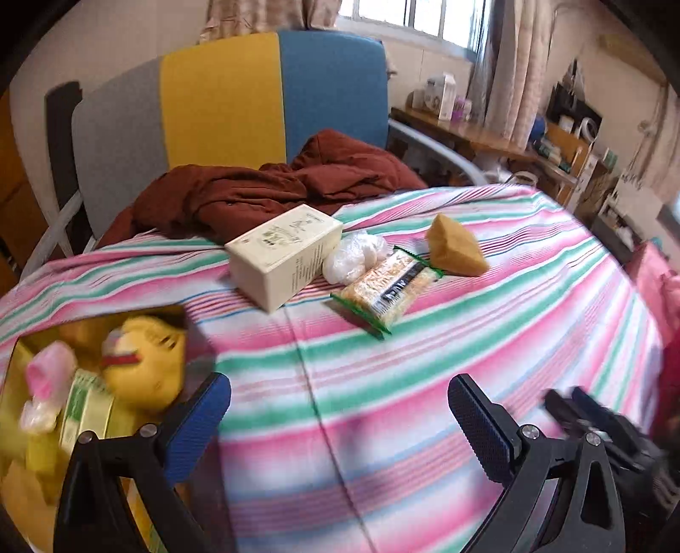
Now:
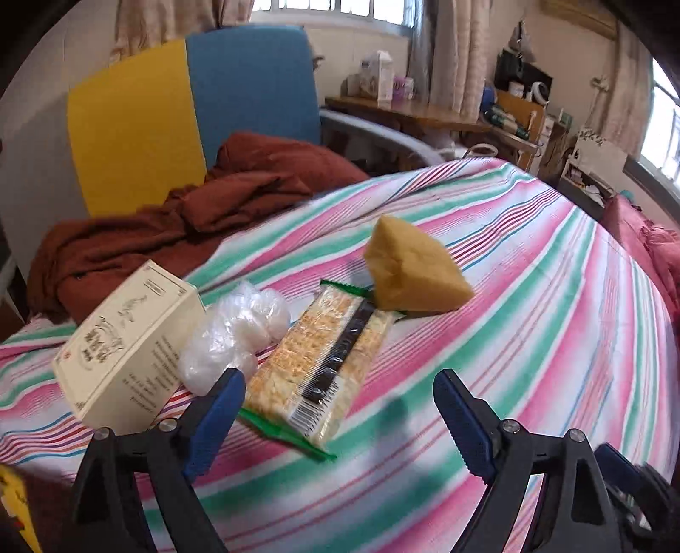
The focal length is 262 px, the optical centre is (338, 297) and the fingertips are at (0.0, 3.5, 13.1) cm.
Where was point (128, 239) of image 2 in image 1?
[267, 189]
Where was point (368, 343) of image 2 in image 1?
[419, 282]
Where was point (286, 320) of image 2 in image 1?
[385, 255]
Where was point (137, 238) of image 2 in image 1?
[273, 190]
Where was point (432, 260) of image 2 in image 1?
[466, 244]
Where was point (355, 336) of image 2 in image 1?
[412, 277]
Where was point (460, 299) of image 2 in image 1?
[481, 269]
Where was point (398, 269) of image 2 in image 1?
[444, 245]
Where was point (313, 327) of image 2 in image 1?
[388, 267]
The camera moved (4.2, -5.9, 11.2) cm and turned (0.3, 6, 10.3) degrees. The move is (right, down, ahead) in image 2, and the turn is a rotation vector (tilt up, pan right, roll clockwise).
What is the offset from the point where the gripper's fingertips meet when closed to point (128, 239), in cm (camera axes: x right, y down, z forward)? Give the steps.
Same point in image 1: (267, 189)
Lens distortion: too large to triangulate
Depth by eye ≈ 16.4 cm
Right of the camera ≈ -17.8 cm
Down from the camera ≈ -4.9 cm
Offset = (right, down, depth) − fingertips = (-17.8, -4.9, 16.4) − (0.0, 3.5, 13.1) = (-17.8, -8.4, 3.3) cm
Would closing now pinch that exact spot? no
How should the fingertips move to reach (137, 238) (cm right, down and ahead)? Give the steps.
Same point in image 1: (273, 190)
Lens distortion: too large to triangulate
Depth by eye ≈ 17.0 cm
Right of the camera ≈ -17.2 cm
Down from the camera ≈ -5.0 cm
Offset = (right, down, depth) − fingertips = (-17.2, -5.0, 17.0) − (0.0, 3.5, 13.1) = (-17.2, -8.5, 3.9) cm
Would closing now pinch that exact spot? no
